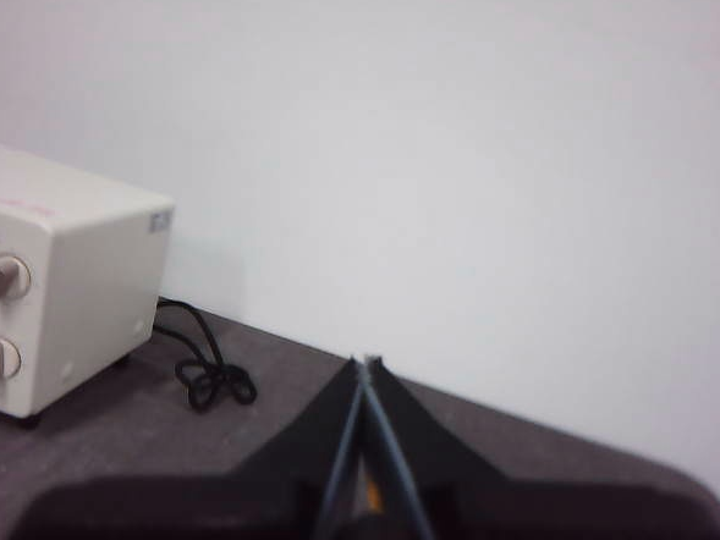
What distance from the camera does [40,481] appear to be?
459mm

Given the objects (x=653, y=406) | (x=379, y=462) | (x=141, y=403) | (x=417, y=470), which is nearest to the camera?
(x=417, y=470)

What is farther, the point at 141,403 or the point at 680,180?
the point at 680,180

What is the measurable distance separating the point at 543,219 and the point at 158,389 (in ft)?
1.707

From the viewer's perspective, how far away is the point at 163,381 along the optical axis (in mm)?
647

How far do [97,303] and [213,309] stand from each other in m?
0.340

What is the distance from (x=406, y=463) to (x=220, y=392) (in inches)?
23.99

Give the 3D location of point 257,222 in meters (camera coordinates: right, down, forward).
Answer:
(-0.151, -0.069, 0.811)

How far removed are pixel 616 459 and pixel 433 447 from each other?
31.41 inches

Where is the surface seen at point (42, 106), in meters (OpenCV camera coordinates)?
(-0.480, -0.247, 0.841)

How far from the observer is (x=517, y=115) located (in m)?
0.702

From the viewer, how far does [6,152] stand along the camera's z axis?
603 mm

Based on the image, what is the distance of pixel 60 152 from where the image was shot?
855mm

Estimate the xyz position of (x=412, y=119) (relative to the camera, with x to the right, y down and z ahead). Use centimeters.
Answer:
(7.0, -20.0, 72.7)

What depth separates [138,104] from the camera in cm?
80.3

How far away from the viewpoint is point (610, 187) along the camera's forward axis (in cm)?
70.0

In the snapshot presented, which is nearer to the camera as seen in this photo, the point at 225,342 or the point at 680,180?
the point at 680,180

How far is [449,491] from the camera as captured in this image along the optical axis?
2.45 inches

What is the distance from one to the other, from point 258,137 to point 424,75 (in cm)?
24.5

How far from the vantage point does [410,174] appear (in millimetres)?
745

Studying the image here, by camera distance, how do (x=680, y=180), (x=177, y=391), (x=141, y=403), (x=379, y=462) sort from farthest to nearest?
(x=680, y=180) → (x=177, y=391) → (x=141, y=403) → (x=379, y=462)

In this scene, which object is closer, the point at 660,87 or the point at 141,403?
the point at 141,403

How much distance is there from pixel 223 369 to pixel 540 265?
0.430m
